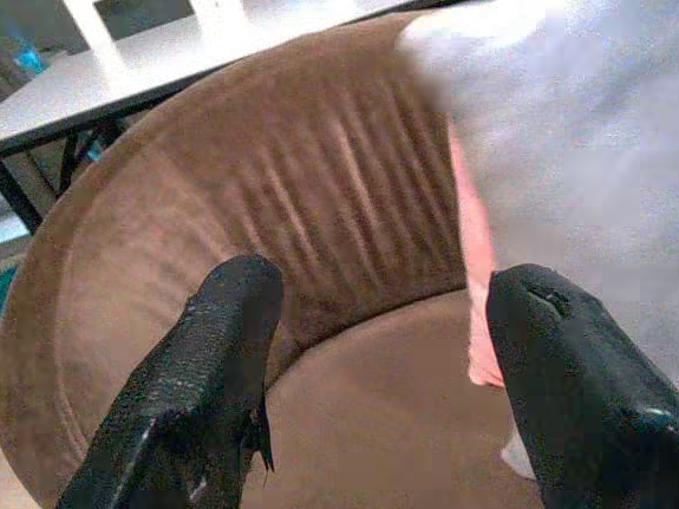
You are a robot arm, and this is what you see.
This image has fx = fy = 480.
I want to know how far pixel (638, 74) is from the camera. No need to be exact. 253 mm.
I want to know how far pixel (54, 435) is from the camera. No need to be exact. 455 mm.
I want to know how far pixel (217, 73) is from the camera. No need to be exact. 661 mm.
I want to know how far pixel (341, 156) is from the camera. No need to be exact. 628 mm.
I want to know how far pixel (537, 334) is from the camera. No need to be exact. 78 mm.
